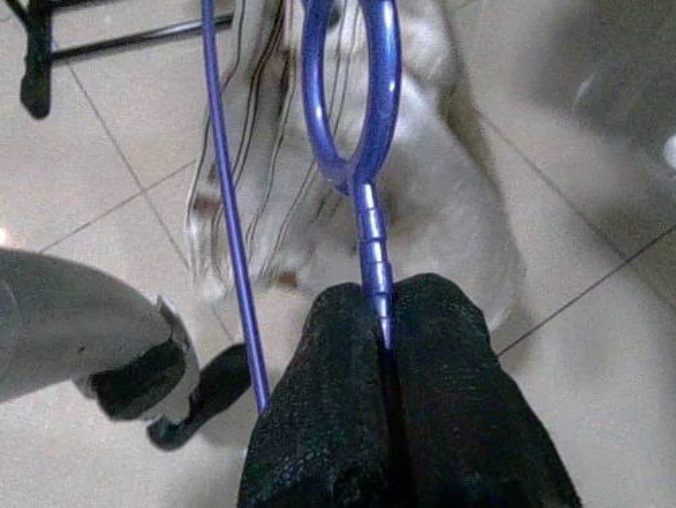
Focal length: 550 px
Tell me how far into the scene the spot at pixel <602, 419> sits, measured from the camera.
76.4 cm
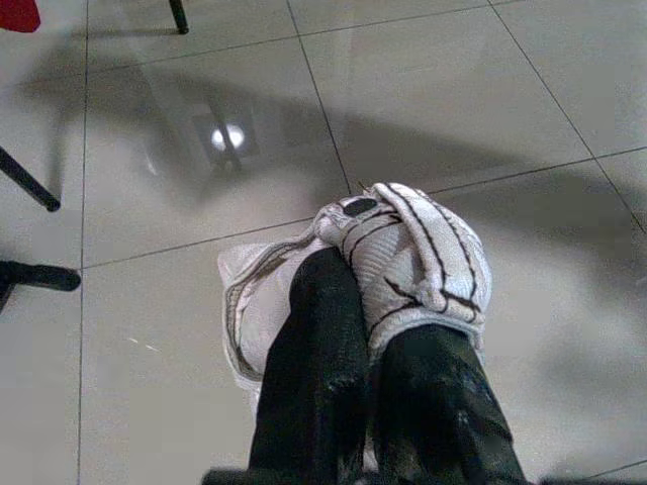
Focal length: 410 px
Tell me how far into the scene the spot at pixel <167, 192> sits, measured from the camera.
91.3 cm
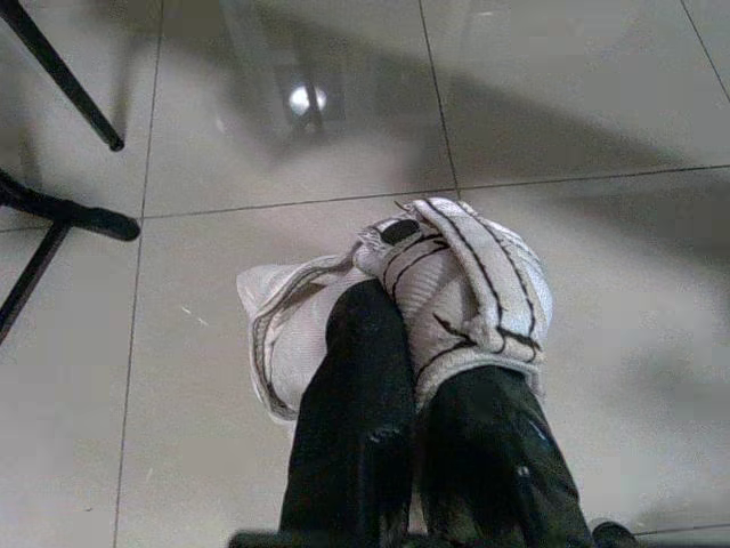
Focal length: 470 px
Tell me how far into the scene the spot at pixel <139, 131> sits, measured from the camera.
90.6 cm
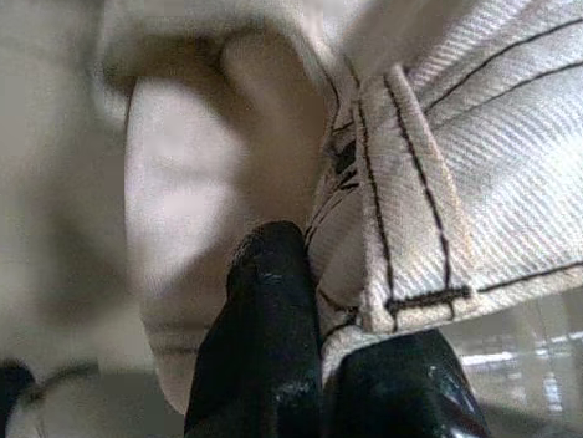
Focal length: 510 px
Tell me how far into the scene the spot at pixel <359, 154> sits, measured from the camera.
7.1 cm
